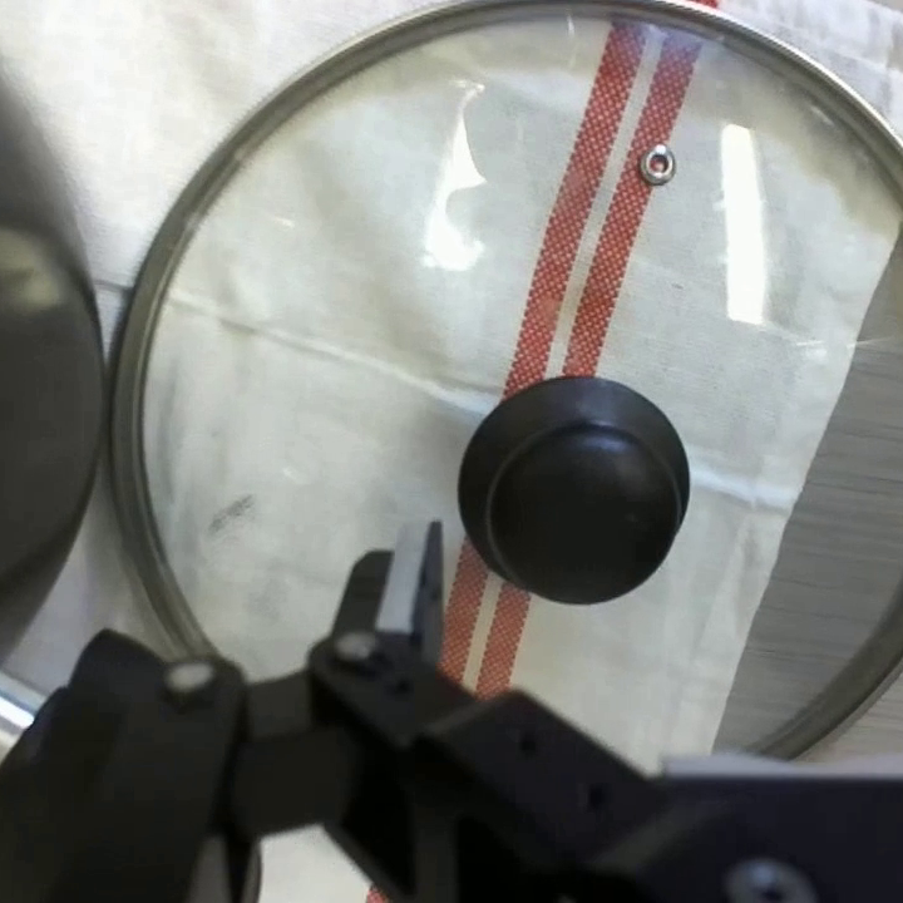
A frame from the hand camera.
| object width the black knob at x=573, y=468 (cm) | 5.8 |
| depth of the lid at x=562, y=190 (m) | 0.256 |
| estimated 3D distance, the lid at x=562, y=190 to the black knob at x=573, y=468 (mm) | 82 |
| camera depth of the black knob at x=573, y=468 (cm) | 22.8 |
